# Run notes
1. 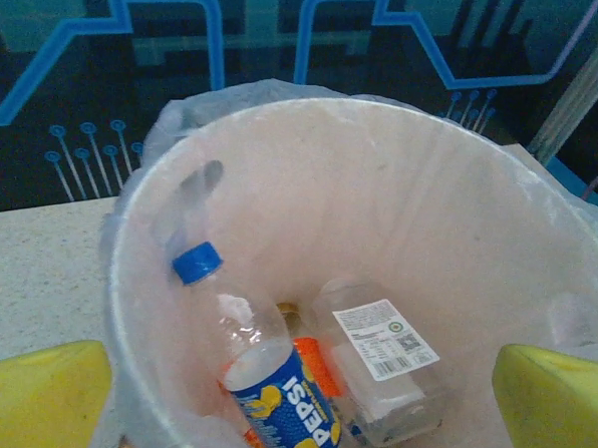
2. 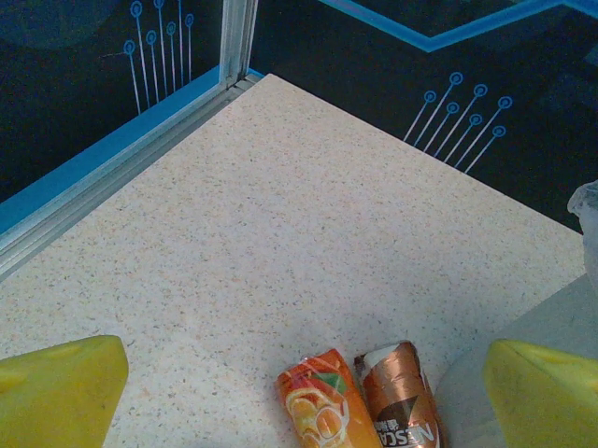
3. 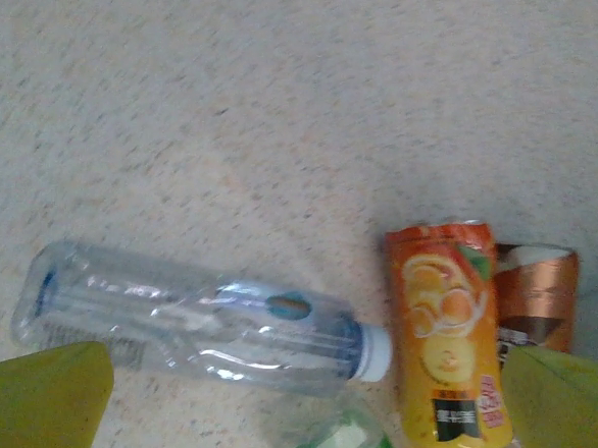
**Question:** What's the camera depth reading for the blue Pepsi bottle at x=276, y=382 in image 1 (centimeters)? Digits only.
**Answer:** 26.2

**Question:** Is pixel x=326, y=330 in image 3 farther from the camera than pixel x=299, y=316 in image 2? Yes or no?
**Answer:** No

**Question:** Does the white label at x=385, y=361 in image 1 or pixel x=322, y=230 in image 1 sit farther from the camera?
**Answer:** pixel x=322, y=230 in image 1

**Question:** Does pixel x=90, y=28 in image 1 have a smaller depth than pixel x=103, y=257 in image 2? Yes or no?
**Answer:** No

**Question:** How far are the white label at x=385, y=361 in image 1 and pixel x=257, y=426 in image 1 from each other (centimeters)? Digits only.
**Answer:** 11.6

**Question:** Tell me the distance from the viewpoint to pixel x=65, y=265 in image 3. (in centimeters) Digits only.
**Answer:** 20.6

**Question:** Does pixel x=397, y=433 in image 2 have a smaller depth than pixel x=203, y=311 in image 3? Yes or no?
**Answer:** No

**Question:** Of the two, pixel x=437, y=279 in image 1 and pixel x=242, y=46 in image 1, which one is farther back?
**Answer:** pixel x=242, y=46 in image 1

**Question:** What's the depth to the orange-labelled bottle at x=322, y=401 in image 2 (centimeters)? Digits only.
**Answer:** 27.3

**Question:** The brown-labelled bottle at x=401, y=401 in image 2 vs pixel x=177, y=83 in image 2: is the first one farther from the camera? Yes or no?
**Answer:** No

